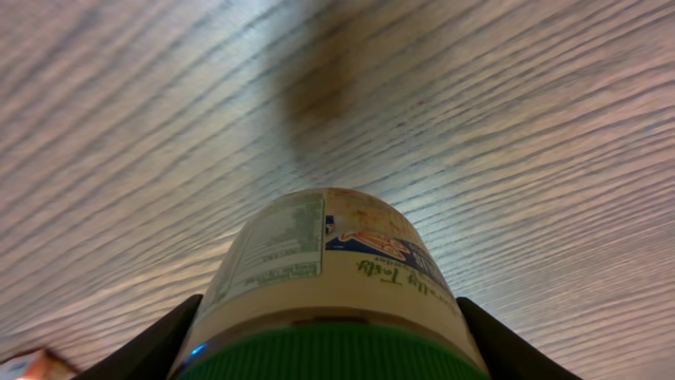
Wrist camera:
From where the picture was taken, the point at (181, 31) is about 14.0 centimeters away.
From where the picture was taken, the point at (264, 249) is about 8.0 centimeters away.
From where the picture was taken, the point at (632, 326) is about 23.6 centimeters away.
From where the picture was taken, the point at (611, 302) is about 22.3 centimeters away.
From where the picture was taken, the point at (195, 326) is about 7.0 centimeters away.
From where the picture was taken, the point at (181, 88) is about 15.1 centimeters away.
